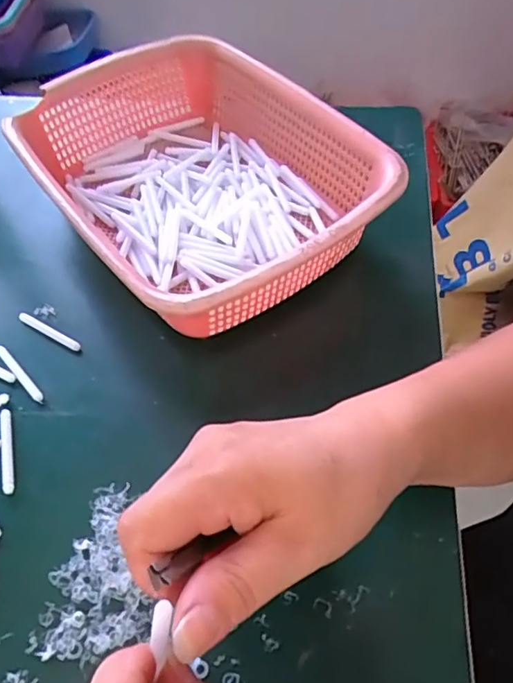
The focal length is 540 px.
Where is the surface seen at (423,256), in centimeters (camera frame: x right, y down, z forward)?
(13.3, -6.8, 43.3)

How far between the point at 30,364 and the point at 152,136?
9.96 inches

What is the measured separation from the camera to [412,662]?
0.910ft

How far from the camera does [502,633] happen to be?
40.8 cm

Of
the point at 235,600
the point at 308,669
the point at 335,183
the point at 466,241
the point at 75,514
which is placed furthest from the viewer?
the point at 466,241

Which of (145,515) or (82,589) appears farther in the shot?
(82,589)

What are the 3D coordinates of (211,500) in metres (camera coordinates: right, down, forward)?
(-0.017, 0.060, 0.201)

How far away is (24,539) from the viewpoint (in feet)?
1.04

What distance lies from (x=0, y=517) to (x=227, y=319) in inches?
7.43

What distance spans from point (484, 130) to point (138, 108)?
1.19m

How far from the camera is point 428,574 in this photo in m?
0.30

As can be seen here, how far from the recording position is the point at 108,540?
31.0cm

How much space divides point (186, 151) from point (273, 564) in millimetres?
394

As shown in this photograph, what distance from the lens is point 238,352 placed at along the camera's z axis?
0.40 m

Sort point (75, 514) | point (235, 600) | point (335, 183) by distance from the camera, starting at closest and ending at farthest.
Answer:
point (235, 600) < point (75, 514) < point (335, 183)

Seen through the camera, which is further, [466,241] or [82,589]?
[466,241]

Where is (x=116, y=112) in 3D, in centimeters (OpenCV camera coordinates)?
(-13.0, -21.2, 49.2)

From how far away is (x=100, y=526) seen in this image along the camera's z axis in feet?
1.04

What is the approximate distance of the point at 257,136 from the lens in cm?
48.8

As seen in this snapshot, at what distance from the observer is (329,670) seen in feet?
0.91

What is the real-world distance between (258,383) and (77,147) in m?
0.28

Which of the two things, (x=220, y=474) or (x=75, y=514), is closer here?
(x=220, y=474)

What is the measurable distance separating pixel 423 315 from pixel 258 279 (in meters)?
0.16
